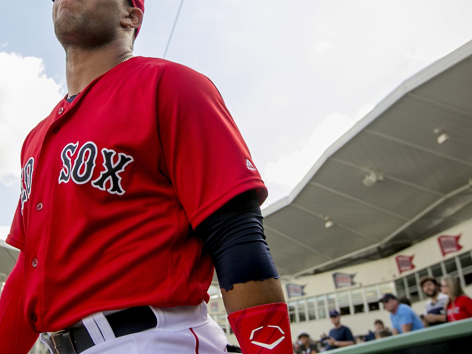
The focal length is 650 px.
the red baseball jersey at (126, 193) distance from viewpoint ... 1187 millimetres
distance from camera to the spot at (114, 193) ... 1190 millimetres
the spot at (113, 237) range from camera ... 1156 millimetres
